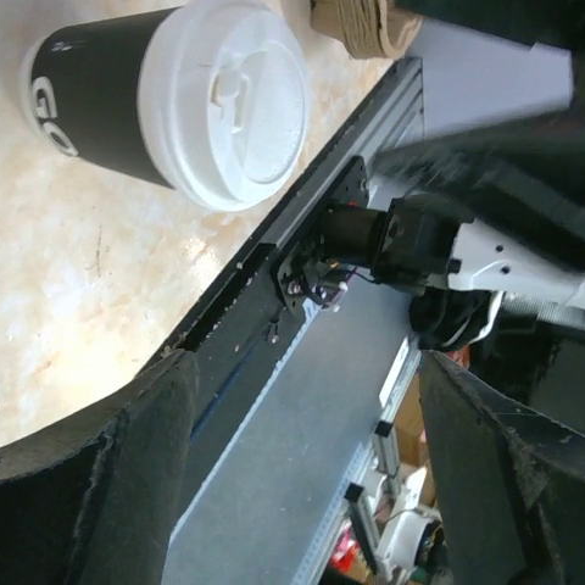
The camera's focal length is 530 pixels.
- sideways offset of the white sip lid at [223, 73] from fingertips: Left 3.1 cm.
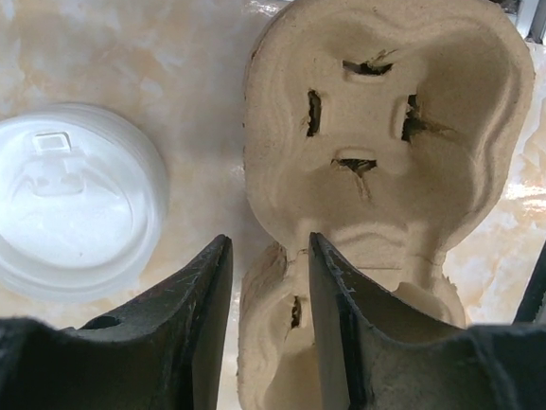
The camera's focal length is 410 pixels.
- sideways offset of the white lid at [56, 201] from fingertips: Left 10.3 cm.
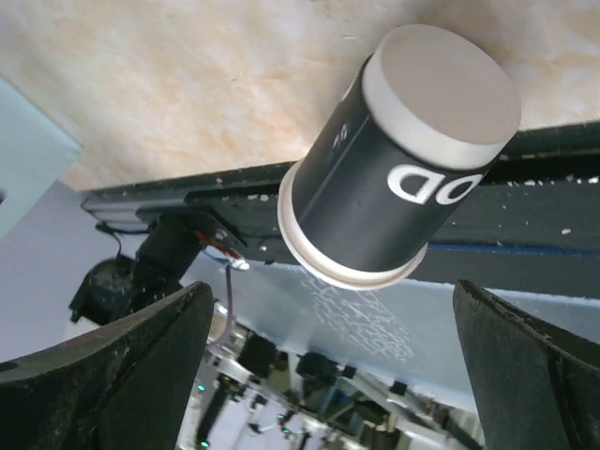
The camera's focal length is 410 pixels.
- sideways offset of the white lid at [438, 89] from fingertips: Right 3.8 cm.
